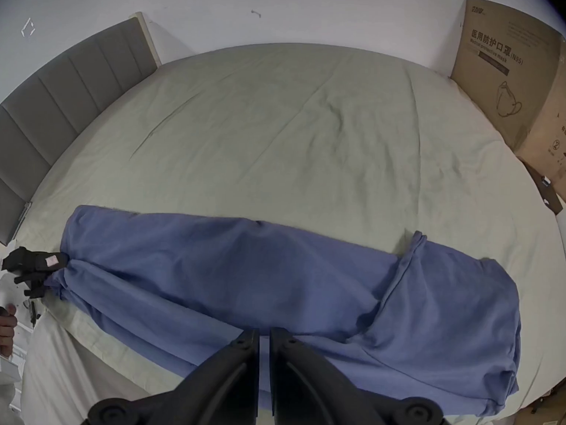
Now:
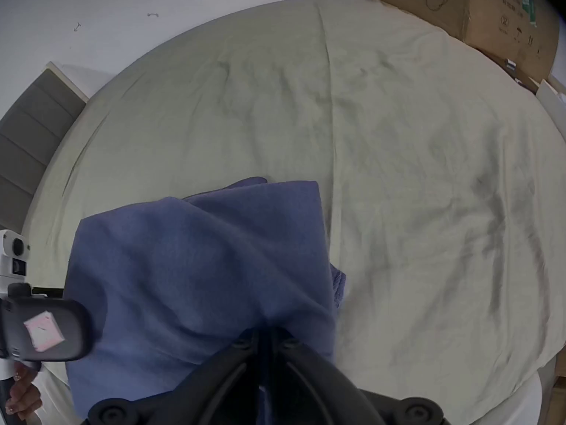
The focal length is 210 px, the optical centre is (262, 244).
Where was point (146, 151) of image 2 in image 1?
[257, 161]
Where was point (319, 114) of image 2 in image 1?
[409, 202]
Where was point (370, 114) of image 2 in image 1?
[440, 215]
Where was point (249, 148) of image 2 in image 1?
[360, 209]
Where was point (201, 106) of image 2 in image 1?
[317, 146]
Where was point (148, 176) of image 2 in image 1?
[262, 188]
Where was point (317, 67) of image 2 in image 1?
[411, 155]
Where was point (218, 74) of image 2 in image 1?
[330, 118]
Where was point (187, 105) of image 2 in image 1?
[301, 136]
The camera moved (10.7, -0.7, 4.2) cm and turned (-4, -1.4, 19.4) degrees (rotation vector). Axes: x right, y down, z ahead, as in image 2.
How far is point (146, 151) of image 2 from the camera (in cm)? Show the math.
Match in image 1: (257, 161)
Lens distortion: too large to triangulate
Depth by eye ≈ 22.4 cm
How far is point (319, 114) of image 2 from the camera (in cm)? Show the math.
Match in image 1: (409, 202)
Lens distortion: too large to triangulate
Depth by eye ≈ 16.6 cm
